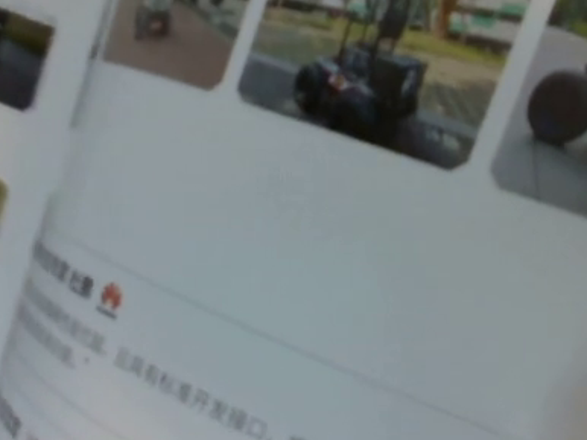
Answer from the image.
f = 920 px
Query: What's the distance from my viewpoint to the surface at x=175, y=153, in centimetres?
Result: That's 17.8cm.
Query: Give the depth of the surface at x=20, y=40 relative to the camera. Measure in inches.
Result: Looks like 9.5in.
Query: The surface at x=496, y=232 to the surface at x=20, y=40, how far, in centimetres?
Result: Best guess: 14.8cm.
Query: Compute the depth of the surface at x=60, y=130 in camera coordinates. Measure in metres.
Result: About 0.232m.
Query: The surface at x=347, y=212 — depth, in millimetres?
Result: I'd estimate 156mm.
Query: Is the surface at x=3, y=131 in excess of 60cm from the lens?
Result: no
